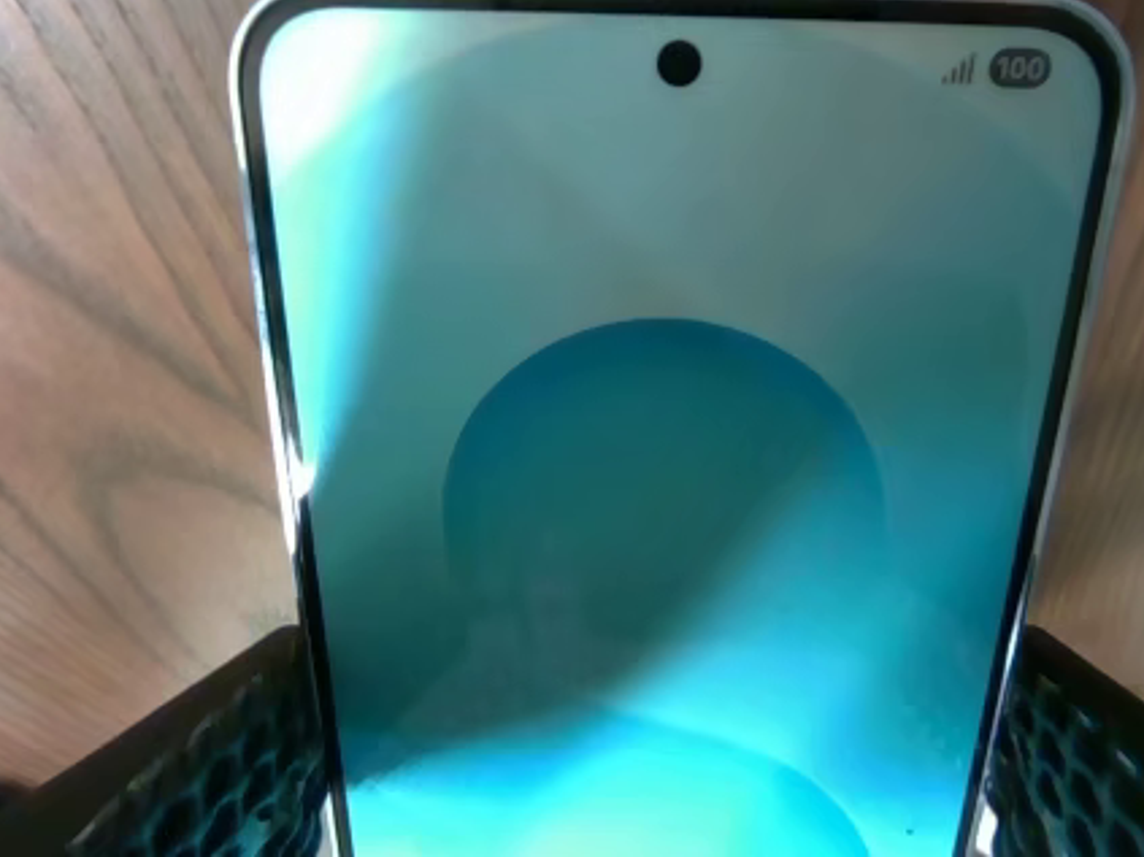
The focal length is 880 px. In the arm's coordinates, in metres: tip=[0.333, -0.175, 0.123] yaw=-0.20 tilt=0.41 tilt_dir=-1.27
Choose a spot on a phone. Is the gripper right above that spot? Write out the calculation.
Phone: pixel (677, 231)
Going straight down, the gripper lands at: (636, 682)
Offset right in the picture ≈ 0.007 m
Offset up in the picture ≈ 0.046 m
Picture right, in the arm's axes = (cos(yaw), sin(yaw)) = (cos(-0.20), sin(-0.20)) = (0.980, -0.199)
Picture up, in the arm's axes = (-sin(yaw), cos(yaw)) = (0.199, 0.980)
Move = offset right × picture right + offset up × picture up = 0.007 × (0.980, -0.199) + 0.046 × (0.199, 0.980) = (0.016, 0.044) m
Goal = tip + move = (0.333, -0.175) + (0.016, 0.044) = (0.349, -0.131) m
Length of the move = √(0.016² + 0.044²) = 0.047 m
Lined up (within 0.02 m)? 0.047 ≥ 0.02, so no
